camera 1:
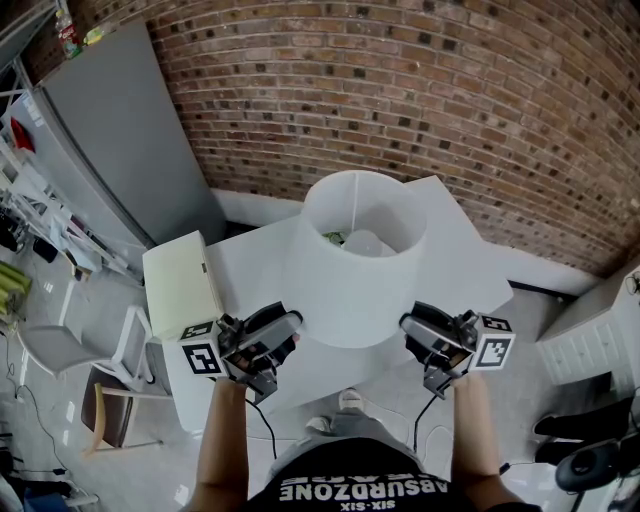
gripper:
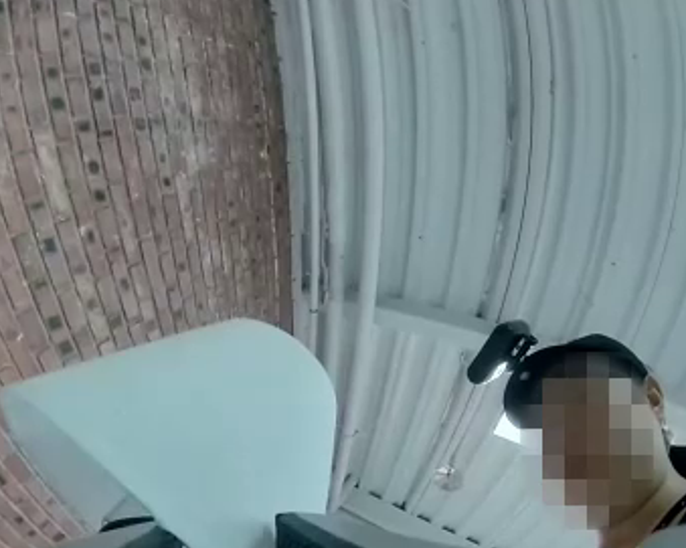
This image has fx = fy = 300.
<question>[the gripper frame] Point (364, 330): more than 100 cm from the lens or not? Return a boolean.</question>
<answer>true</answer>
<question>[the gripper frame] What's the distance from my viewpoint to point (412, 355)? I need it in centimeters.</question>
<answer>211 cm</answer>
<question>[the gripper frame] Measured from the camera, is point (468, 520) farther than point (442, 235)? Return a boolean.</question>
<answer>true</answer>
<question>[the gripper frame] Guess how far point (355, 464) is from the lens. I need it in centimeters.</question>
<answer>257 cm</answer>
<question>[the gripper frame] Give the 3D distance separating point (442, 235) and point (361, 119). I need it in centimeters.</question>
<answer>76 cm</answer>
